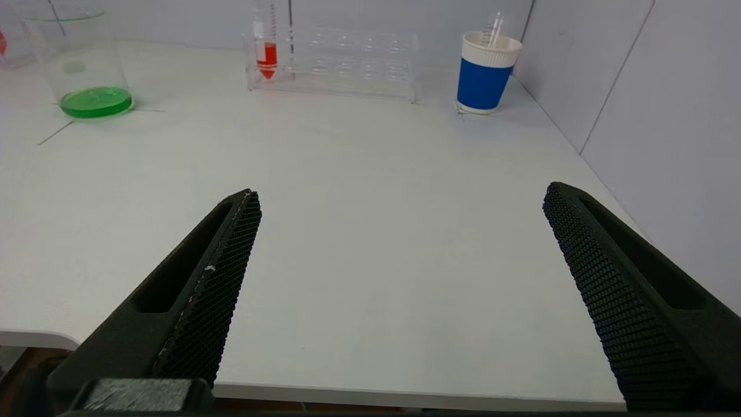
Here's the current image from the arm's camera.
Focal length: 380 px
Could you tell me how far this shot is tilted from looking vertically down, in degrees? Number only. 52
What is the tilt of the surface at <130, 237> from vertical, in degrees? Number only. 90
